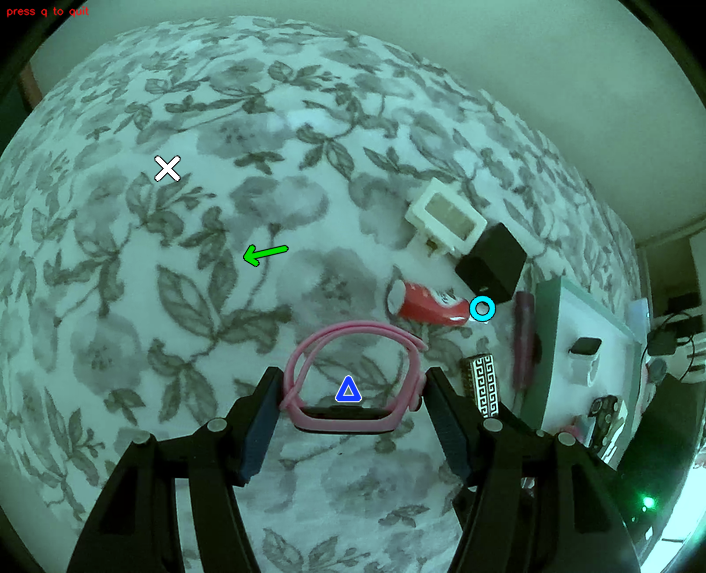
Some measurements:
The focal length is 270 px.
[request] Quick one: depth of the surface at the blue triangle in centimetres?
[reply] About 15.9 cm
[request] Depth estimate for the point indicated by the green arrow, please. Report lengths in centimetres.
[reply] About 15.9 cm
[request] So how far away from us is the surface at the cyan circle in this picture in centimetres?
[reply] About 19.1 cm
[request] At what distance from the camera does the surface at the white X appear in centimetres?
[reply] About 15.3 cm
